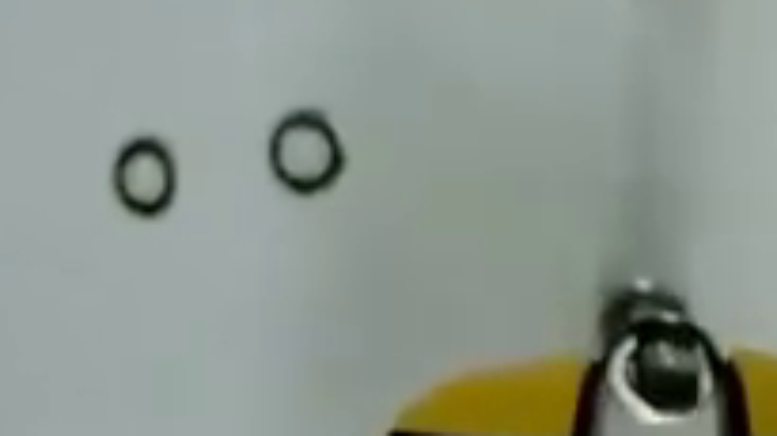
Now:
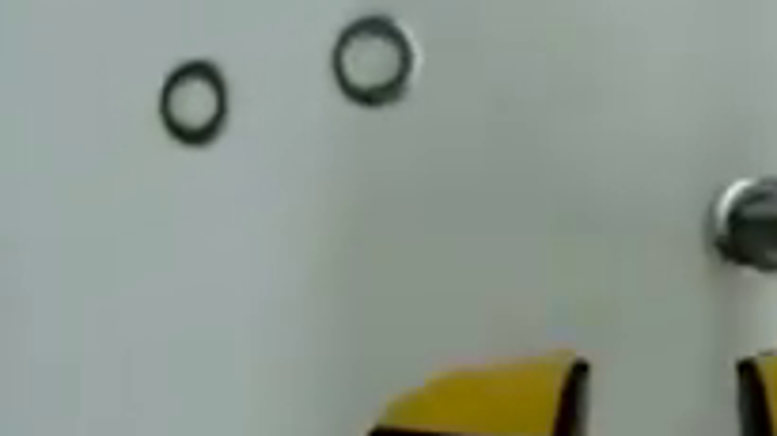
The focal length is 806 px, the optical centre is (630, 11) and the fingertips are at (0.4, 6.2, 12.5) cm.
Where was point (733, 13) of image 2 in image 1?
[653, 120]
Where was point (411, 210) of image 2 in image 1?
[343, 289]
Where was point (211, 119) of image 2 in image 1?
[161, 194]
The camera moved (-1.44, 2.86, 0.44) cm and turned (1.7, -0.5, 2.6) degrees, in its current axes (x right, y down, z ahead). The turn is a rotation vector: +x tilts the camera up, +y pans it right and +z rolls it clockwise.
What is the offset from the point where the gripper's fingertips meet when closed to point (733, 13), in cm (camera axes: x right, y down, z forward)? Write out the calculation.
In image 1: (653, 120)
Lens distortion: small
With the camera's turn undone = (653, 120) rotated by (-1.7, 0.5, -2.6) degrees = (666, 143)
Disparity in y = 143 − 13 = 130 px
Pixels from centre = 143 − 11 = 132 px
Depth = (focal length × move down − pixels from centre × move ahead) / disparity = (806 × 2.86 − 132 × 0.44) / 130 = (2305.16 − 58.08) / 130 = 2247.08 / 130 = 17.3 cm
Right of the camera = (x − centre x) × depth / focal length = (733 − 630) × 17.3 / 806 = 2.2 cm
Down from the camera = (y − centre y) × depth / focal length = (13 − 11) × 17.3 / 806 = 0.0 cm
Offset = (right, down, depth) − fingertips = (2.2, 0.0, 17.3) − (0.4, 6.2, 12.5) = (1.8, -6.2, 4.8) cm
Would closing now pinch that exact spot? no
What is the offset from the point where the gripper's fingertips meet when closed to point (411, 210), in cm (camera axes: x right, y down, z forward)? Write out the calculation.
In image 1: (343, 289)
Lens distortion: too large to triangulate
Depth ≈ 15.4 cm
Right of the camera ≈ -4.4 cm
Down from the camera ≈ 4.0 cm
Offset = (right, down, depth) − fingertips = (-4.4, 4.0, 15.4) − (0.4, 6.2, 12.5) = (-4.8, -2.2, 2.9) cm
Would closing now pinch that exact spot? no
